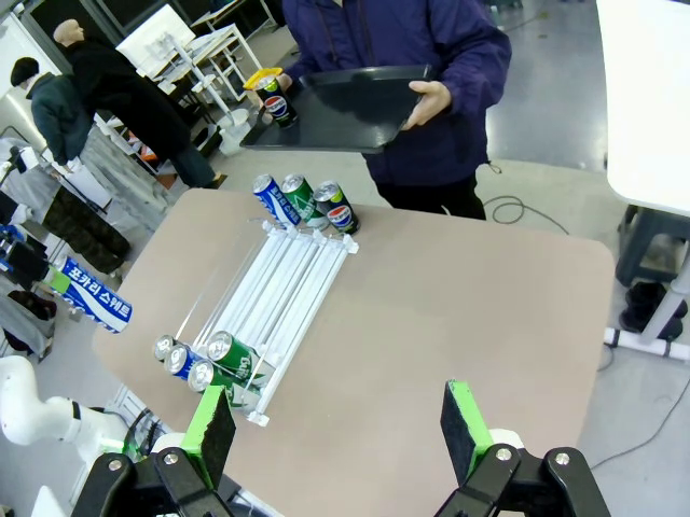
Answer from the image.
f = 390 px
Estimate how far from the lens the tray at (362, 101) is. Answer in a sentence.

From the lens, the tray at (362, 101) is about 0.662 metres away.

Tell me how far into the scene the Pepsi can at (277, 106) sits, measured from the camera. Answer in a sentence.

The z-distance from the camera to the Pepsi can at (277, 106) is 0.689 metres.

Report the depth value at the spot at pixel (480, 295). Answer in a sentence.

The z-distance from the camera to the spot at pixel (480, 295) is 0.603 metres.

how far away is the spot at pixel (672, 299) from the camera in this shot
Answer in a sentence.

Measured from the camera, the spot at pixel (672, 299) is 0.888 metres away.

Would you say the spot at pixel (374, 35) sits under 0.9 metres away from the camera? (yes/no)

Yes

